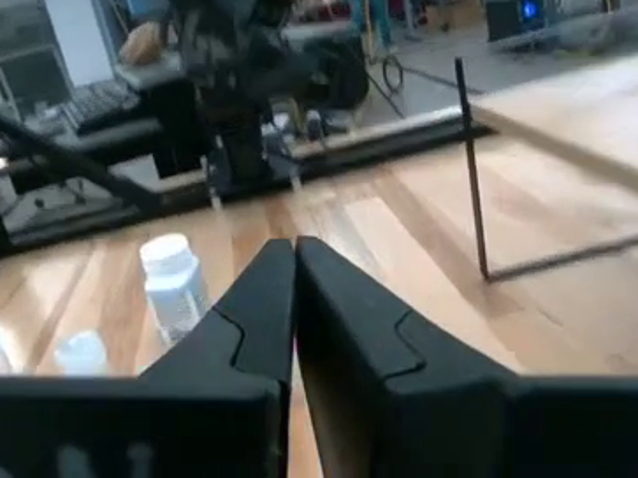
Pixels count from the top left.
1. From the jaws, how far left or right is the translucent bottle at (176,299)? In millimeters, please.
61 mm to the left, approximately.
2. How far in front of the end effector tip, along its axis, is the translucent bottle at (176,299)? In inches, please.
That'd be 11.2 in.
